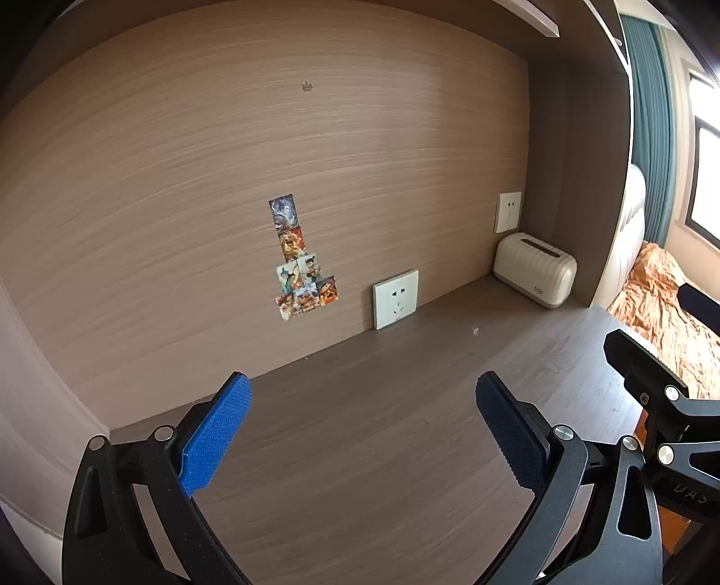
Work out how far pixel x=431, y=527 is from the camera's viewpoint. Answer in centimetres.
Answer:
Approximately 20.5 cm
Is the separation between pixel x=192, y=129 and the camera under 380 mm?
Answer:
Yes
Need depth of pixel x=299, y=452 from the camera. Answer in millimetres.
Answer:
Approximately 291 mm
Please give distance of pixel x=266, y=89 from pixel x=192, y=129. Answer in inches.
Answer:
Approximately 3.4 in
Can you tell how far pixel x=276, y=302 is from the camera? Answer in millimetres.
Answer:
Approximately 349 mm
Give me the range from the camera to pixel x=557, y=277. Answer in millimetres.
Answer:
Approximately 417 mm
